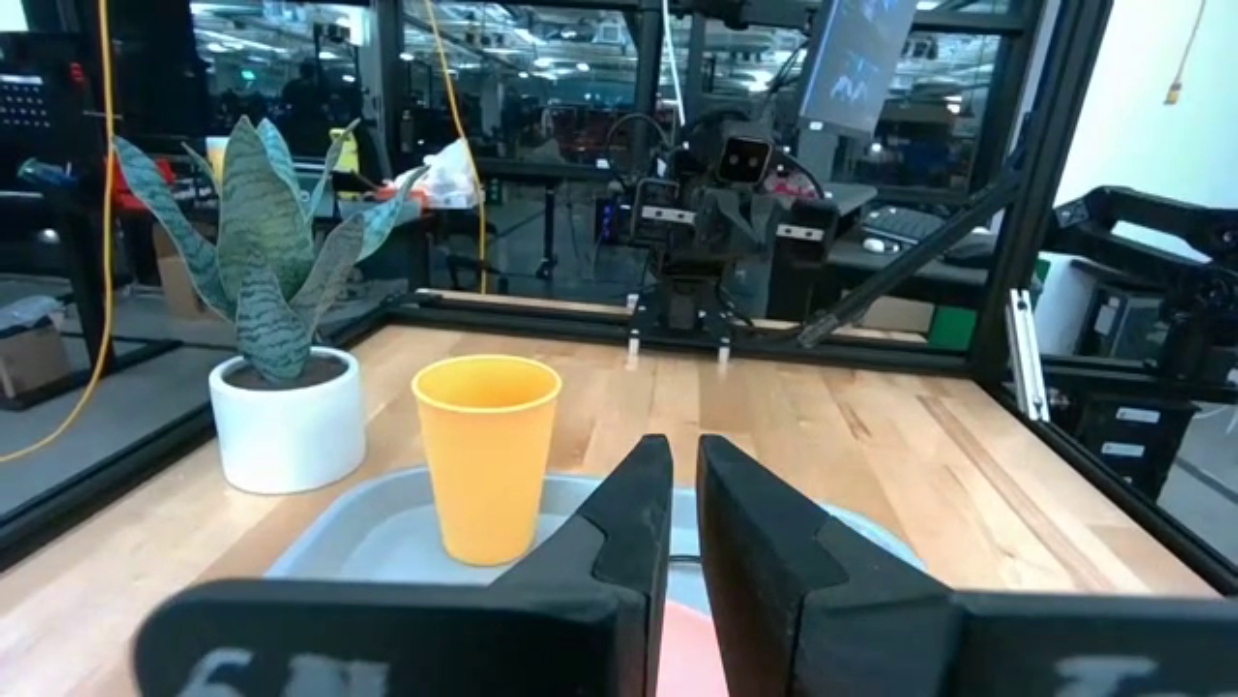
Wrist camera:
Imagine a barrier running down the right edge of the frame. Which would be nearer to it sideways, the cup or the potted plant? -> the cup
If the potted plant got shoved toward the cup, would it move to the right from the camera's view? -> yes
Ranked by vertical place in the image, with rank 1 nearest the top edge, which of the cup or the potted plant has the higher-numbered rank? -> the cup
